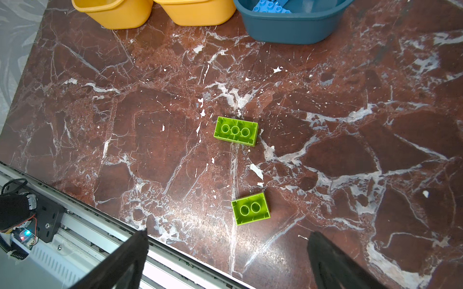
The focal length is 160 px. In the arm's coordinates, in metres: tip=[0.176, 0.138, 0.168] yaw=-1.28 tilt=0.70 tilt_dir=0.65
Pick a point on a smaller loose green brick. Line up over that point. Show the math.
Smaller loose green brick: at (250, 208)
Where the gripper would land: (253, 202)
Gap right in the picture ≈ -0.004 m
Gap up in the picture ≈ -0.008 m
Picture right, in the arm's axes = (cos(yaw), sin(yaw)) = (cos(-1.28), sin(-1.28)) = (0.287, -0.958)
Picture up, in the arm's axes = (-sin(yaw), cos(yaw)) = (0.958, 0.287)
Move = gap right × picture right + gap up × picture up = -0.004 × (0.287, -0.958) + (-0.008) × (0.958, 0.287) = (-0.009, 0.002) m
New position = tip + move = (0.176, 0.138) + (-0.009, 0.002) = (0.167, 0.140) m
Length of the move = √((-0.009)² + 0.002²) = 0.009 m
Lined up to begin with (within 0.02 m)? 0.009 < 0.02, so yes
